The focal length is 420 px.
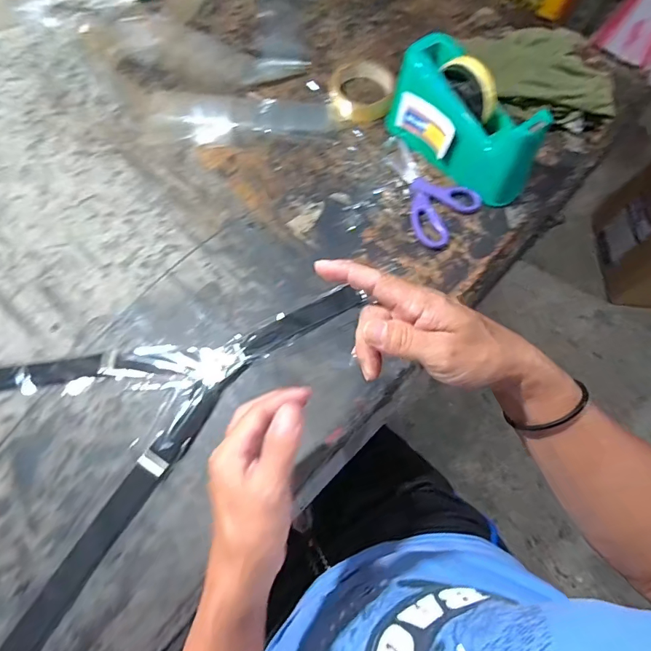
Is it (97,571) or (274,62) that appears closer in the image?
(97,571)

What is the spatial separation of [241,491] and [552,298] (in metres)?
1.318

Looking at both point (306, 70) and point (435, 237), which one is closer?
point (435, 237)

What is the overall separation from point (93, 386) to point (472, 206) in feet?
1.578

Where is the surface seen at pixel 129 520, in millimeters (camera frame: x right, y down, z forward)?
(-186, 185, 394)

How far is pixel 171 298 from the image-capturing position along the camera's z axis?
47.9 centimetres

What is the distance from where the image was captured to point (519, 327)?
129.2cm

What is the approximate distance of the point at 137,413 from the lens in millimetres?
432

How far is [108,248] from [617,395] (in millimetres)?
1424

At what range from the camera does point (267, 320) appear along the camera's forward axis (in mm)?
472

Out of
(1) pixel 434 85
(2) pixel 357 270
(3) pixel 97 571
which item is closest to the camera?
(2) pixel 357 270

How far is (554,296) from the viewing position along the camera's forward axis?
4.337 feet

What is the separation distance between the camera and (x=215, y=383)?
431 millimetres

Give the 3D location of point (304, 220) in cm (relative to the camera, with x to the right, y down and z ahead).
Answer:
(-2.7, -13.2, 52.2)

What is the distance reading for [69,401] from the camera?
43.0 cm

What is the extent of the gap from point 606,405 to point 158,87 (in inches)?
55.70

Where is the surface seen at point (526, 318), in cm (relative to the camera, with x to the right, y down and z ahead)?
(62.2, -2.1, 129.0)

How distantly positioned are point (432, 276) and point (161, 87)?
1.558 ft

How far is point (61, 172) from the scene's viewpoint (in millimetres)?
538

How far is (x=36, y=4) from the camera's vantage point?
2.057 feet

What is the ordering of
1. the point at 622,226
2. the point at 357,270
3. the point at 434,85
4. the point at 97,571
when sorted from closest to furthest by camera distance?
the point at 357,270, the point at 97,571, the point at 434,85, the point at 622,226

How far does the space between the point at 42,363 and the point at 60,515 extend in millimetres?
155

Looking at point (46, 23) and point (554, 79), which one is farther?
point (46, 23)
